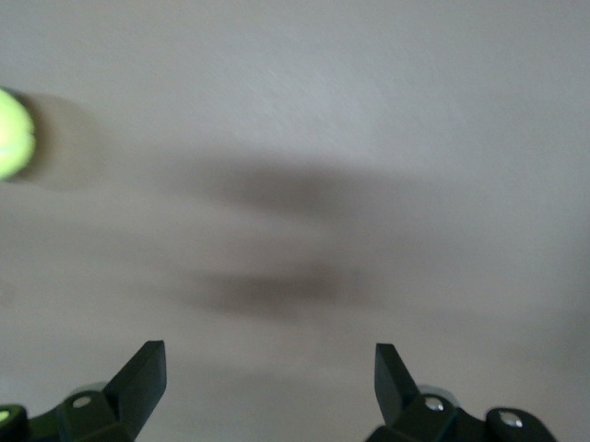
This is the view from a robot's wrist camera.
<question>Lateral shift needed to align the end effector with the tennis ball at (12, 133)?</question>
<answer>17.9 centimetres to the left.</answer>
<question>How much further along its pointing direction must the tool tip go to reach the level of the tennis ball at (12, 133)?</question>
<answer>About 8.8 centimetres.</answer>
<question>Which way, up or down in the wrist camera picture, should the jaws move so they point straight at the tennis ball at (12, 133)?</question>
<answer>Up.</answer>
